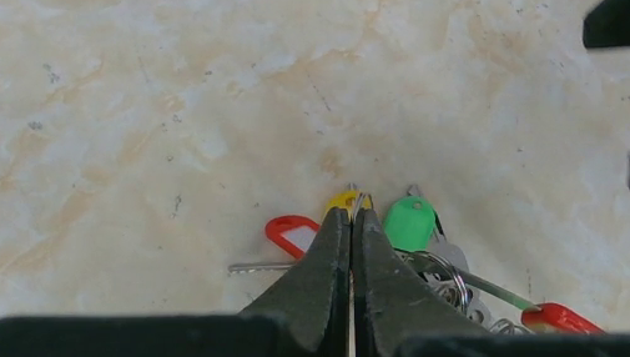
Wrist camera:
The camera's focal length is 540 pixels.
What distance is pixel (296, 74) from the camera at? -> 0.271 meters
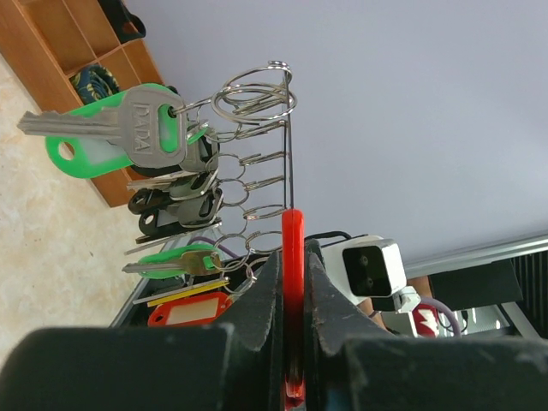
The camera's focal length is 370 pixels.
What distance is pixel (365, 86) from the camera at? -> 0.676 meters
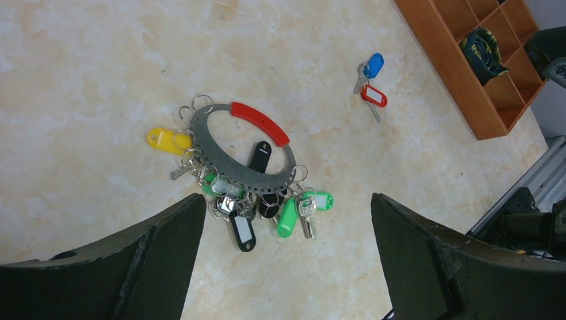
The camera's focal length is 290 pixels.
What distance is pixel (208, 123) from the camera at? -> 0.324 meters
